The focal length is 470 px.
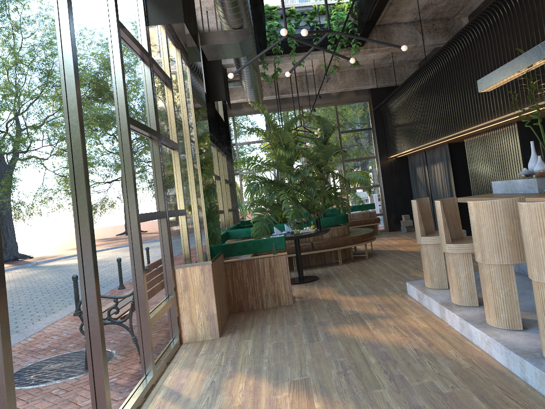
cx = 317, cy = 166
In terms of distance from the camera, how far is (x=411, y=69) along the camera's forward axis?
12.8 meters

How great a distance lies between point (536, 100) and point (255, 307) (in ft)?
13.3

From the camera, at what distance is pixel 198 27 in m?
8.26

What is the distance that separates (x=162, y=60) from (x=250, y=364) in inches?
122

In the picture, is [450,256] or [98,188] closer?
[98,188]

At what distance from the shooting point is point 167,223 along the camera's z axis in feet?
15.7

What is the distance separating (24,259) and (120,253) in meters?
1.31

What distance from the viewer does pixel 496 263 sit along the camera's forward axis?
352 centimetres

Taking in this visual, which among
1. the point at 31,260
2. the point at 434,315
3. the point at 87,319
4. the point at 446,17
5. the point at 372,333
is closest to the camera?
the point at 31,260

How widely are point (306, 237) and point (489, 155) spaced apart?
3605 millimetres

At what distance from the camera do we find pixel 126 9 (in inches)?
175

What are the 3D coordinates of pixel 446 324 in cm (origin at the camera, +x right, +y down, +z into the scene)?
(118, 143, 429)

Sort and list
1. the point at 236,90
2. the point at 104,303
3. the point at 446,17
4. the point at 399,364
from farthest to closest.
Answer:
1. the point at 236,90
2. the point at 446,17
3. the point at 399,364
4. the point at 104,303

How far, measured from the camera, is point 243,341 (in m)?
4.56

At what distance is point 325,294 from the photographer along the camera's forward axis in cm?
619

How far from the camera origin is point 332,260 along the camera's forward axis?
874 centimetres

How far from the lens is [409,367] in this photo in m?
3.41

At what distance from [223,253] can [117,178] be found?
2.47 metres

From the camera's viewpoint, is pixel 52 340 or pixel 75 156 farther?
pixel 75 156

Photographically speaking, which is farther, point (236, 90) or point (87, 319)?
point (236, 90)

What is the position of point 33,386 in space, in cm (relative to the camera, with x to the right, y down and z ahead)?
(-128, 99, 214)

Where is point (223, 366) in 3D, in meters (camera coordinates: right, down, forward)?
(-0.78, 1.66, 3.94)

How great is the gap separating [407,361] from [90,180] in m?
2.59
